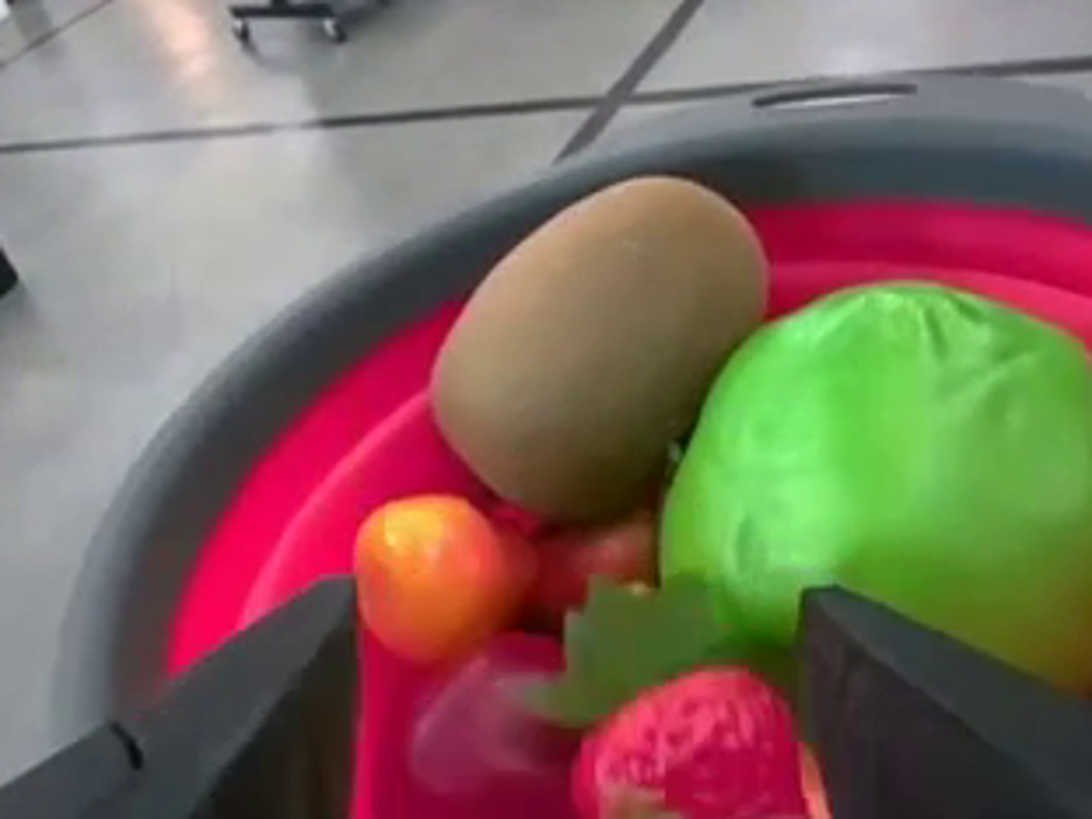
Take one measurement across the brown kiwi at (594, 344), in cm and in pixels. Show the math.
Actual span ≈ 6.9 cm
Edges: (501, 495), (694, 182)
Span in the image = √((694 − 501)² + (495 − 182)²) = 368 px
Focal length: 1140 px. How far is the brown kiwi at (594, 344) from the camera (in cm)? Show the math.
Distance = focal length × actual span / span in the image = 1140 × 6.9 / 368 = 21.4 cm
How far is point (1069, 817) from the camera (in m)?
0.065
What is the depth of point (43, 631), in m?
1.855
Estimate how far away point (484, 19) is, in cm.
350.3
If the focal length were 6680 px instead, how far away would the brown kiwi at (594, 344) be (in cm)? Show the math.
Distance = focal length × actual span / span in the image = 6680 × 6.9 / 368 = 125.2 cm
